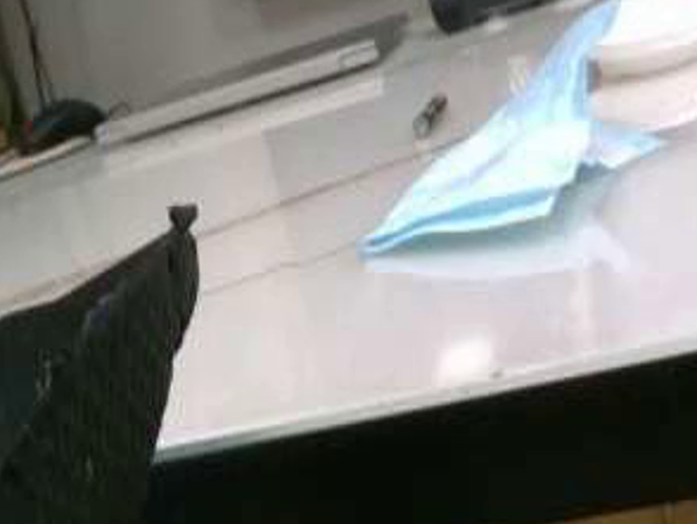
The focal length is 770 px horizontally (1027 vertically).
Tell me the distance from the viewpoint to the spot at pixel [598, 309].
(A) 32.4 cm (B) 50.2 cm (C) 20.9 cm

C

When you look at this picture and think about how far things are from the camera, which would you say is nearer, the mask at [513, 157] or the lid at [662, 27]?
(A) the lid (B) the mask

B

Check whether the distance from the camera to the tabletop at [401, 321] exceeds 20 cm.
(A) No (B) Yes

B

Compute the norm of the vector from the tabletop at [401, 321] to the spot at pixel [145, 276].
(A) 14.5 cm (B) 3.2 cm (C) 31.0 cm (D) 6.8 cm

A

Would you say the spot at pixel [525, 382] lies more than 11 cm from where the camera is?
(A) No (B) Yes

B

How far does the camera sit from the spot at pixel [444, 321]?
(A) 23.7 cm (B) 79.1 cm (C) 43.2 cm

A

